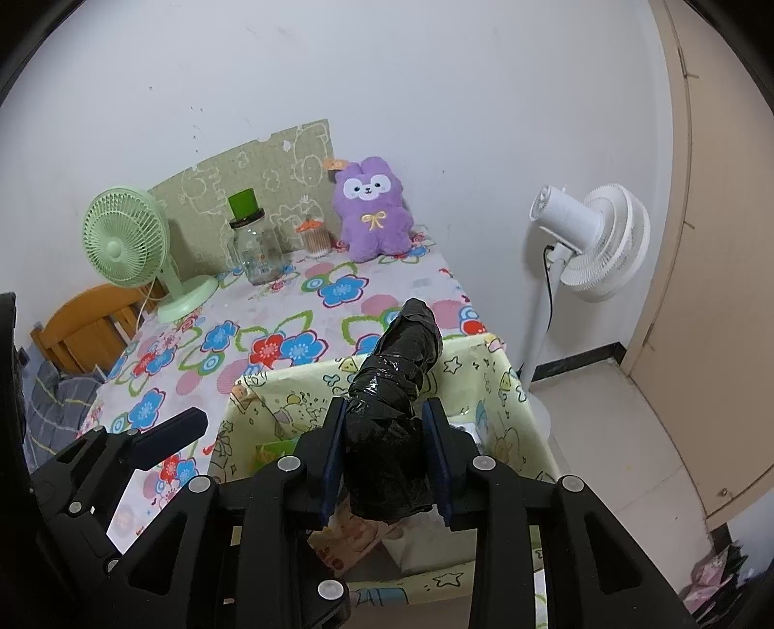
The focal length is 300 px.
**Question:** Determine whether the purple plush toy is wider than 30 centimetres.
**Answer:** No

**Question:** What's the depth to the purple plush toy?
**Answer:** 52 centimetres

